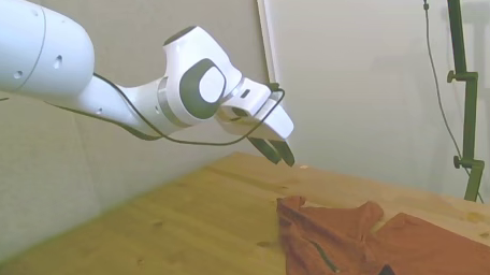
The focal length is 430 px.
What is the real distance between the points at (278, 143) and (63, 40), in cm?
45.3
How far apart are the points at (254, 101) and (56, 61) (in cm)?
33.5
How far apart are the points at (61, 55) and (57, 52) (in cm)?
0.6
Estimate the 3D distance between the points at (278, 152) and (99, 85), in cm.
36.2
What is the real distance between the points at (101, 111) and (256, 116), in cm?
25.2
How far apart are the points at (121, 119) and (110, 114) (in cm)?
2.7
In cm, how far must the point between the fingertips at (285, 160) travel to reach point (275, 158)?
2.2
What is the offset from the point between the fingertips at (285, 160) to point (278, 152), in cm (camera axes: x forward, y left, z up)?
-4.7, 1.2, 2.4
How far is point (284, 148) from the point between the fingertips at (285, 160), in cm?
5.4
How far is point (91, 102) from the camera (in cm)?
64.3
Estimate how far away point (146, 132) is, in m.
0.737
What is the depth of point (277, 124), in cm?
77.8
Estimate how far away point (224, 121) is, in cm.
90.2
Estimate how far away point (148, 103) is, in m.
0.708
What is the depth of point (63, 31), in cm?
50.7
